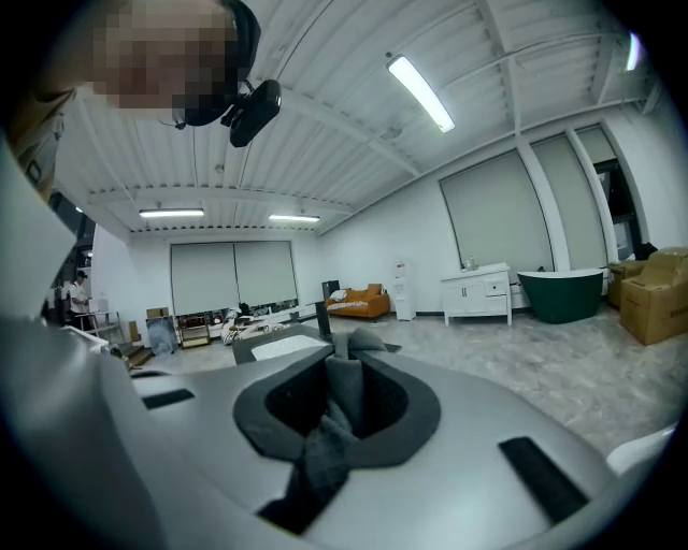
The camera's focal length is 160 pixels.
distance from camera to pixel [360, 216]: 4.18 metres.
viewer distance to pixel [203, 272]: 3.66 metres.
farther from viewpoint pixel [260, 272] vs pixel [283, 215]: Pixel [260, 272].
